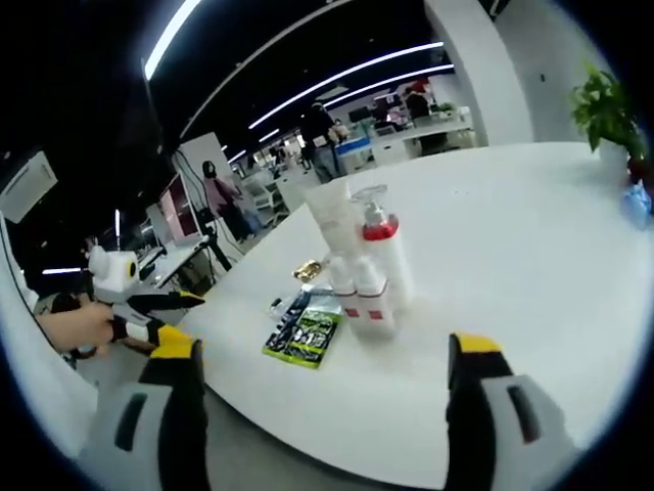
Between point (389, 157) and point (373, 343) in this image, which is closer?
point (373, 343)

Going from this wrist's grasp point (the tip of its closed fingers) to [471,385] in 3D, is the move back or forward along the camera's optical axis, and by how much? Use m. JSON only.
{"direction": "back", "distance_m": 0.078}

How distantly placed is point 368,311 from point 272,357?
0.17 metres

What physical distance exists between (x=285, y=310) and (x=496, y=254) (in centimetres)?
37.7

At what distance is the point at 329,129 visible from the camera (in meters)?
2.28

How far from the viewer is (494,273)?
23.6cm

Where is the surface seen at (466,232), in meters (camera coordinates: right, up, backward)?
(0.266, 0.022, -0.341)

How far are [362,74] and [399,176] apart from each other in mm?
5031

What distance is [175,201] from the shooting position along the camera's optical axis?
63.9cm

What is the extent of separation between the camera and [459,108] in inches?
131.73

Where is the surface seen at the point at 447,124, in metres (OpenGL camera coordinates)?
(1.737, 1.715, -2.342)

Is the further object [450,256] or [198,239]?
[198,239]

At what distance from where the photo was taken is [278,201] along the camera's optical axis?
11.487 ft

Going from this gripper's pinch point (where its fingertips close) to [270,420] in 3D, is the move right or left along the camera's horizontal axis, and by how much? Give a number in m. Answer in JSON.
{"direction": "left", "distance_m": 0.077}

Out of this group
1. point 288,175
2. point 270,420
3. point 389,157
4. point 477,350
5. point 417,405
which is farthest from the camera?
point 288,175

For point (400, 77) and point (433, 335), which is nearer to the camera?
point (433, 335)

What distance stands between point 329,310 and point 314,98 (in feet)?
17.37

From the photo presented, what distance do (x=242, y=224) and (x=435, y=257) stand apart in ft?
11.69

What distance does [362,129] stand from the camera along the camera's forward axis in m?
4.15

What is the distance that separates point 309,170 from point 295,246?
7.643 ft

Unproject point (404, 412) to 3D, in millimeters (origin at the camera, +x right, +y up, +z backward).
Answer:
(77, -163, -150)

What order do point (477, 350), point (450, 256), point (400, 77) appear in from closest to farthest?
1. point (477, 350)
2. point (450, 256)
3. point (400, 77)

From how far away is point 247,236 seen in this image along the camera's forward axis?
356.7 centimetres

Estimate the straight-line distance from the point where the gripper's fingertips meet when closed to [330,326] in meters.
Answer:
0.18

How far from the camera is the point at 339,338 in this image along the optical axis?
10.77 inches

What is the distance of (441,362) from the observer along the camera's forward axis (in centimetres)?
17.9

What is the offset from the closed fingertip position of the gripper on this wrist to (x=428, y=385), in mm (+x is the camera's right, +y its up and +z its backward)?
(94, -87, -37)
